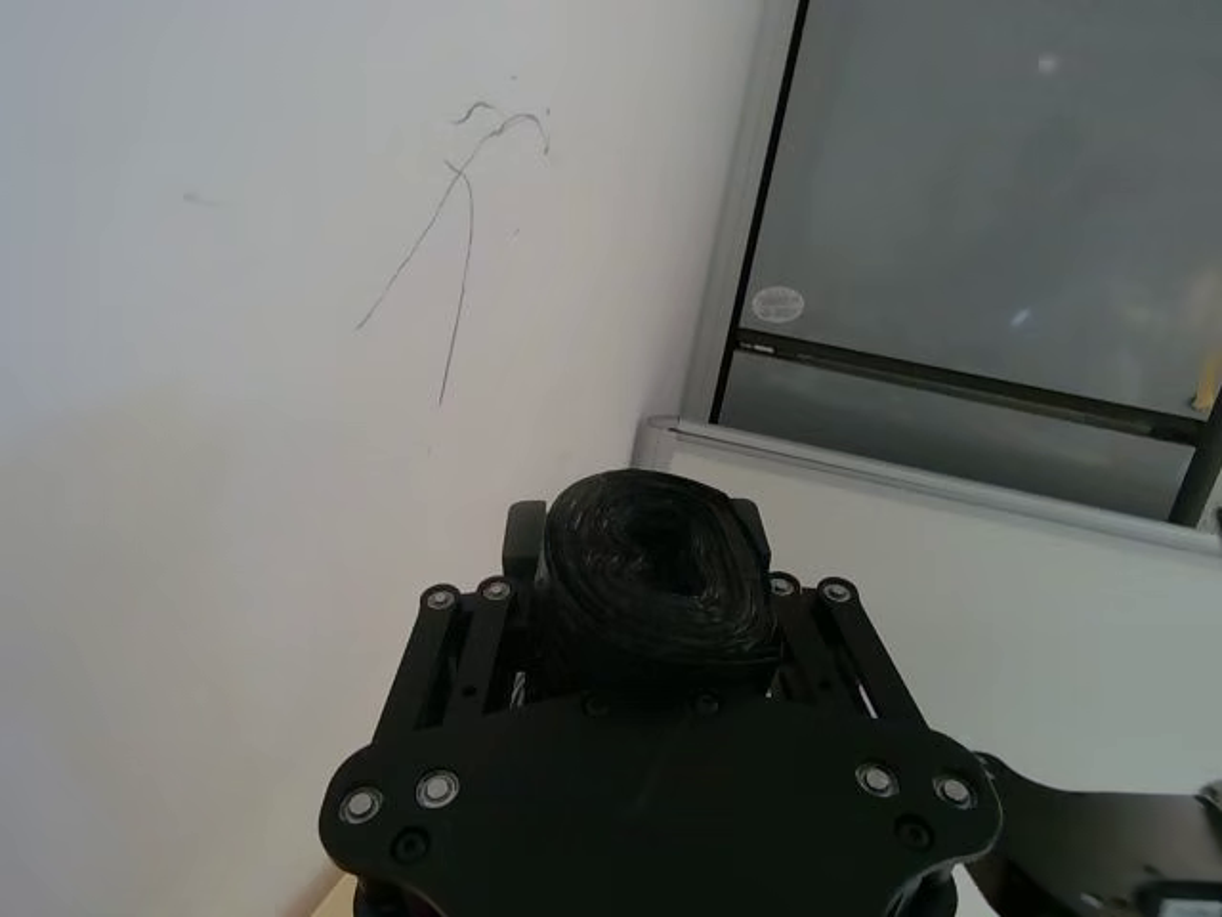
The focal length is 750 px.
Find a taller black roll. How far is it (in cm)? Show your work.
Location: (652, 574)
Edges: (541, 580), (766, 580)
Apparent size = 766 - 541 = 225 px
Actual size ≈ 4.4 cm
Distance = focal length * actual size / apparent size = 750 * 4.4 / 225 = 14.7 cm
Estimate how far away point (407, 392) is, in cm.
35.8
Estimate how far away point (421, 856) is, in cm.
10.9
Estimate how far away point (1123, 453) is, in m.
1.088
